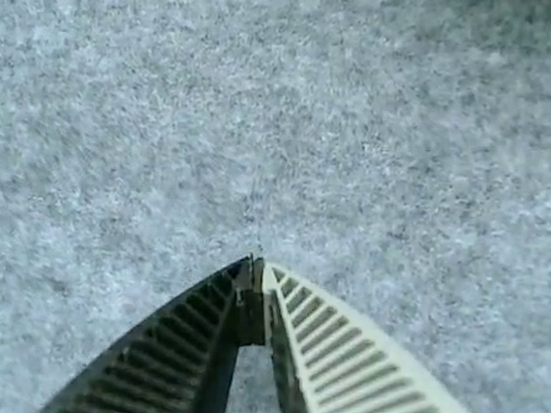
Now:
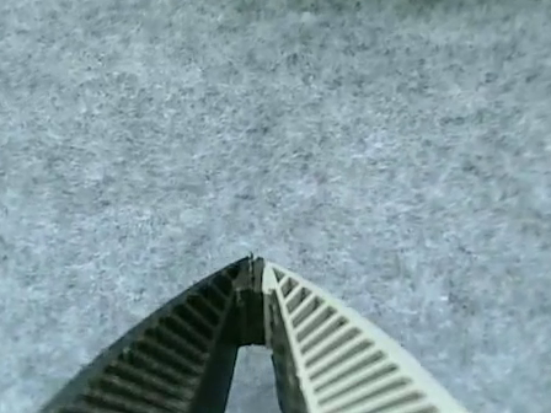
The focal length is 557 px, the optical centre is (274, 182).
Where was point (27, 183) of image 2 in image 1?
[172, 191]
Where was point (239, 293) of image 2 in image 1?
on the gripper
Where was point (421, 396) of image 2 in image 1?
on the gripper
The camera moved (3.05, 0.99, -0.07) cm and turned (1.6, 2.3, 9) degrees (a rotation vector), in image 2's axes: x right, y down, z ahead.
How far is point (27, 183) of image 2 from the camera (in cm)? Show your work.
Same point in image 1: (172, 191)
Lens distortion: small
With the camera's turn undone = (172, 191) rotated by (-1.6, -2.3, -9) degrees = (153, 224)
Shift in x = 153 - 27 = 126 px
Pixels from centre = 153 - 274 = -121 px
Depth = (focal length * move right - pixels from centre * move ahead) / shift = (557 * 3.05 - (-121) * (-0.07)) / 126 = (1698.85 - 8.47) / 126 = 1690.38 / 126 = 13.4 cm
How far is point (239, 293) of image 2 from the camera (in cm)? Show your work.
Same point in image 1: it moves with the camera, so can't triangulate
Estimated depth ≈ 11.7 cm
